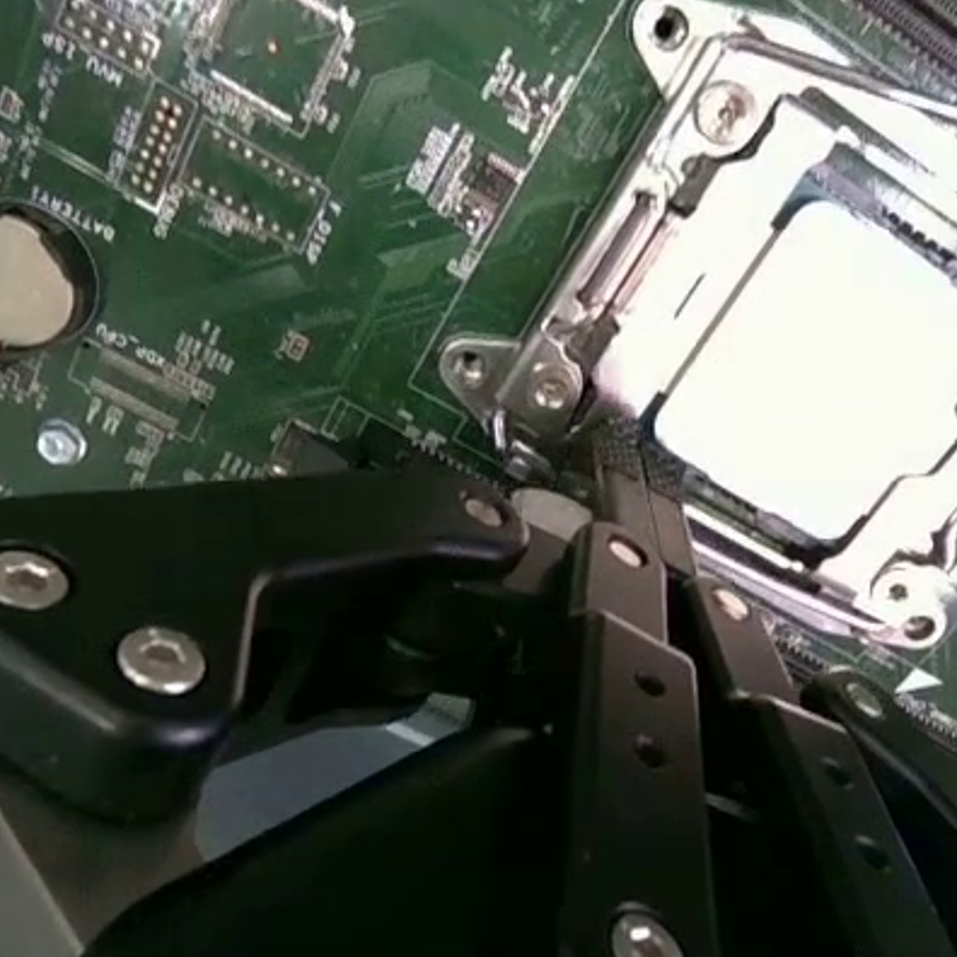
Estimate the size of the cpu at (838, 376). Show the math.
Actual size ≈ 4.4 cm
Edges: (753, 501), (922, 253)
Size in the image = sqrt((922 - 753)^2 + (501 - 253)^2) = 300 px
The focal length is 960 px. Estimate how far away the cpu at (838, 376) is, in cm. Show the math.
Depth = focal length * actual size / size in the image = 960 * 4.4 / 300 = 14.1 cm
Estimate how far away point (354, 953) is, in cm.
6.2
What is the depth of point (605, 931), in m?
0.063
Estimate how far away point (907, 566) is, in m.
0.163
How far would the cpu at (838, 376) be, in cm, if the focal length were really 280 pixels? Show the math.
Depth = focal length * actual size / size in the image = 280 * 4.4 / 300 = 4.1 cm
